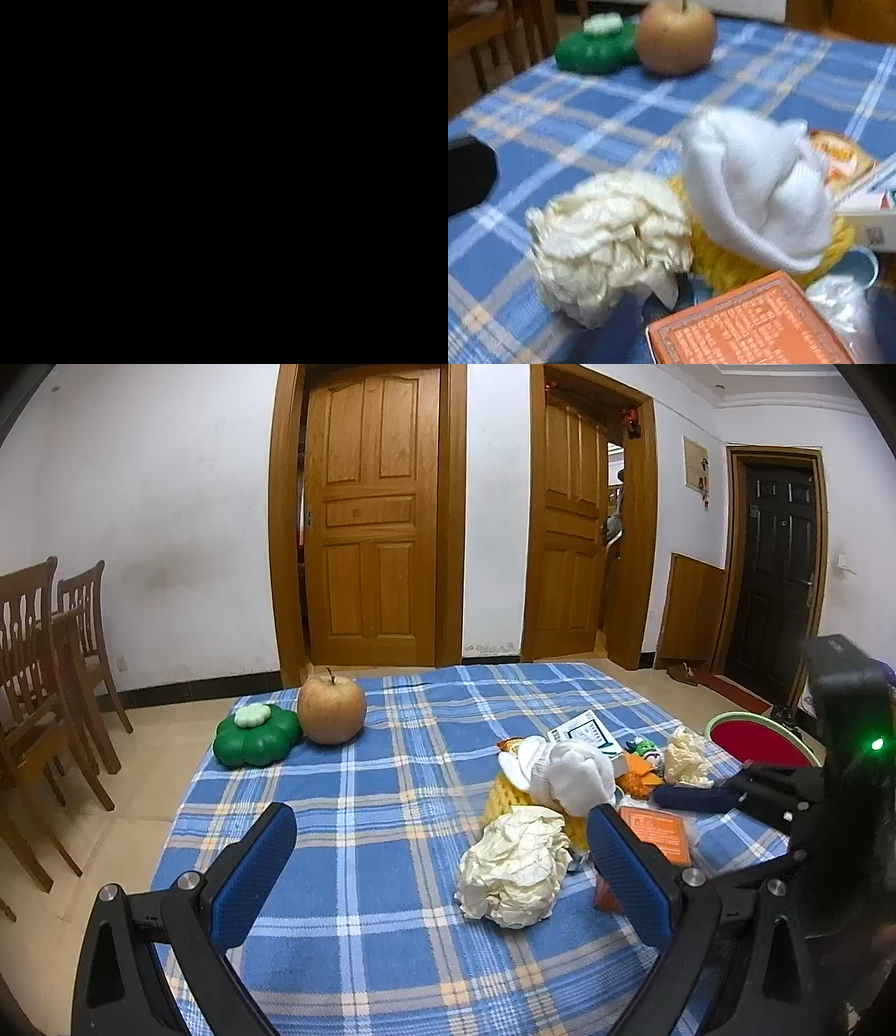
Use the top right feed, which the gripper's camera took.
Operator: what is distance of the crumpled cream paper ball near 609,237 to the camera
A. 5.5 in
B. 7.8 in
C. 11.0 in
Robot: A
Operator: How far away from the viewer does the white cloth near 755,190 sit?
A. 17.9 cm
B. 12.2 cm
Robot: B
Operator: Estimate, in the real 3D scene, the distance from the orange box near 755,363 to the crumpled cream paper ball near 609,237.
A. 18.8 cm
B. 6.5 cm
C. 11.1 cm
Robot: B
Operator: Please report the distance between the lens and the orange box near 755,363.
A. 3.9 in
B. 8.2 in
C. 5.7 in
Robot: A
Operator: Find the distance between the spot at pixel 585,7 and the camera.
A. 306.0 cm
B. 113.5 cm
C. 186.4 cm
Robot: C
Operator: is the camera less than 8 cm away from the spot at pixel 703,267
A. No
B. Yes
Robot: A
